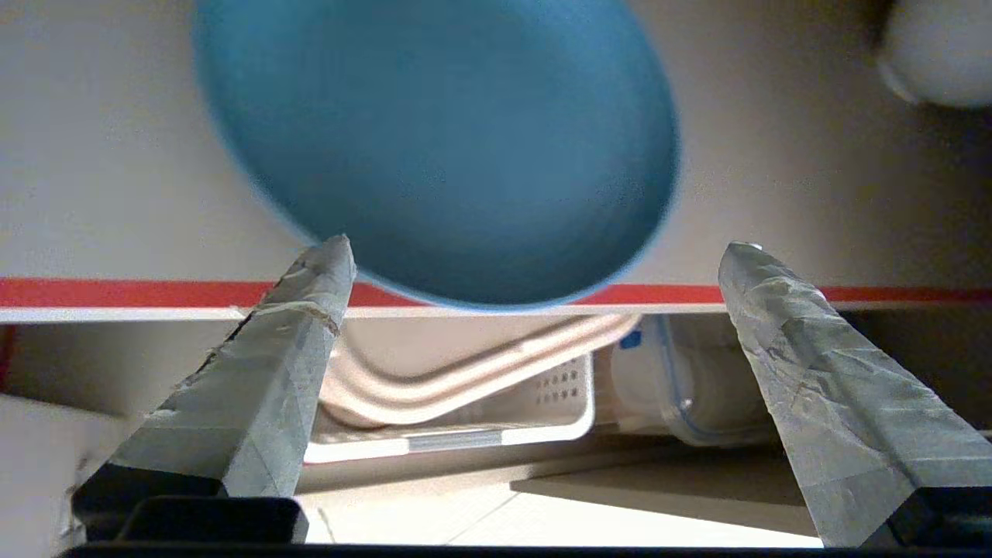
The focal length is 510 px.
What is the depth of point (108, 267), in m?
0.157
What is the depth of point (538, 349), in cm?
31.1
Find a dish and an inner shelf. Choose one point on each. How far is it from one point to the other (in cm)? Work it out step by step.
Dish: pixel (433, 146), depth ~ 21.4 cm
Inner shelf: pixel (116, 294), depth ~ 15.6 cm
Difference across the image ~ 11.1 cm
Depth difference = 21.4 - 15.6 = 5.8 cm
Straight-line distance = sqrt(difference across the image**2 + depth difference**2) = sqrt(11.1**2 + 5.8**2) = 12.5 cm
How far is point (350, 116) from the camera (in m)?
0.202
